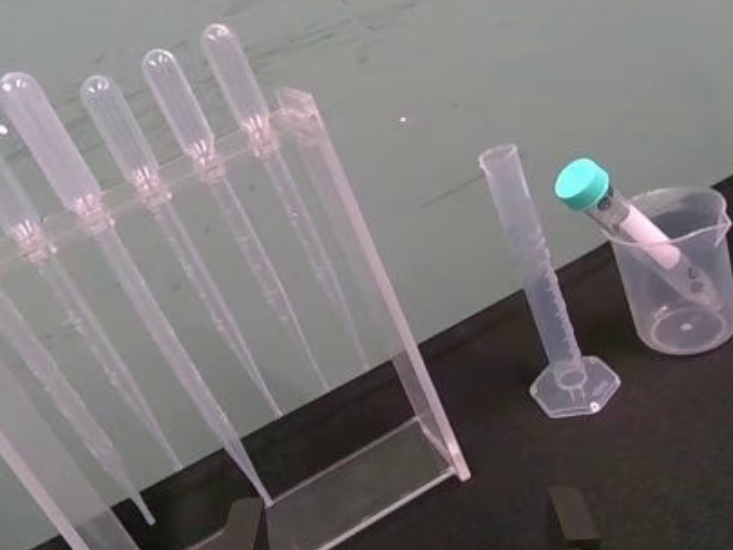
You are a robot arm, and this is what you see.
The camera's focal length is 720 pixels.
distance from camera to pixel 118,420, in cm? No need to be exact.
63 centimeters
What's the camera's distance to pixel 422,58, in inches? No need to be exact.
24 inches
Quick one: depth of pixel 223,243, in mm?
605 millimeters
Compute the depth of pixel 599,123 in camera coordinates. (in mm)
687 millimeters
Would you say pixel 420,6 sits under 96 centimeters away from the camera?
yep
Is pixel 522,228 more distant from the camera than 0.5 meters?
nope
